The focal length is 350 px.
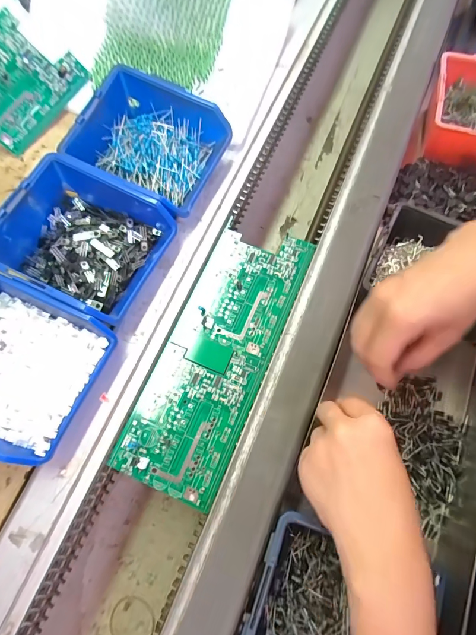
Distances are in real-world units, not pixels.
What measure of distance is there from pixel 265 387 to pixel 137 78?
0.329 metres

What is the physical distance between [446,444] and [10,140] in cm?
55.4

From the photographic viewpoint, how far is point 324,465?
23.8 centimetres

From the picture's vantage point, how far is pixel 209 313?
0.339 m

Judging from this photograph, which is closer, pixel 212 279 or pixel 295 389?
pixel 295 389

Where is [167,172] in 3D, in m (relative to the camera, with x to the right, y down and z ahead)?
(-0.072, -0.147, 0.353)

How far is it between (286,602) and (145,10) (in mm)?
619

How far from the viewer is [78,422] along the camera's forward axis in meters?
0.296

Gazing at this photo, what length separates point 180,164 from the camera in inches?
14.09

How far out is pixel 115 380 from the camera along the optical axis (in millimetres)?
311

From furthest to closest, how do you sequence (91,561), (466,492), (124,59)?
(124,59) → (91,561) → (466,492)

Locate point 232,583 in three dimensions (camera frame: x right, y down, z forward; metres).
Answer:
(-0.004, 0.203, 0.267)

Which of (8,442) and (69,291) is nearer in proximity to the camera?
(8,442)

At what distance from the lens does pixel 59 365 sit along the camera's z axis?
0.965 ft

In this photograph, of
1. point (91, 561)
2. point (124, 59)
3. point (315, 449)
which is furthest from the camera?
point (124, 59)

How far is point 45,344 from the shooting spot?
11.68 inches

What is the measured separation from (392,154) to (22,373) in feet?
1.384

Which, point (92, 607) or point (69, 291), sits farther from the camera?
point (92, 607)

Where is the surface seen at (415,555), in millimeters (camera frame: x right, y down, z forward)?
(102, 137, 201)

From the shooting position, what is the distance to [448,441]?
340 millimetres

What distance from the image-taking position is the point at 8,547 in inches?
10.61

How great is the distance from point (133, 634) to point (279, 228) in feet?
1.590

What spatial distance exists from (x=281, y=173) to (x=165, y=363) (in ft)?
1.109
